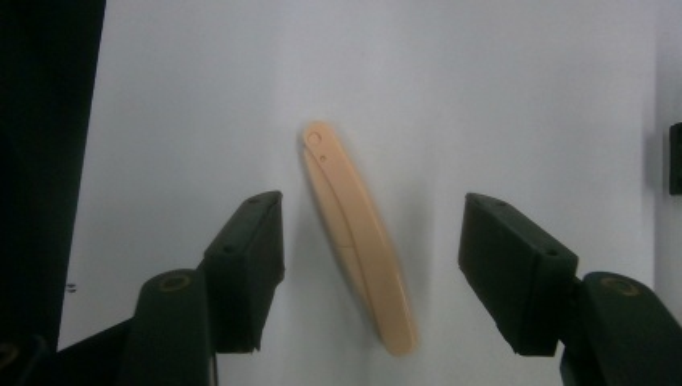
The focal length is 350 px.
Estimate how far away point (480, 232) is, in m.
0.088
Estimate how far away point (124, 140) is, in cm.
11.7
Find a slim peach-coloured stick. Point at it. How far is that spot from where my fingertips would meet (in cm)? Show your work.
Where the fingertips would meet: at (367, 213), depth ≈ 11.2 cm
Slim peach-coloured stick: at (359, 242), depth ≈ 11.3 cm
Ahead = object depth - fingertip depth = 11.3 - 11.2 = 0.1 cm
Right of the fingertips ≈ -0.3 cm
Down from the fingertips ≈ 0.9 cm
Distance = √(ahead² + right² + down²) = √(0.1² + (-0.3)² + 0.9²) = 1.0 cm
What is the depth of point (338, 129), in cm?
12.4
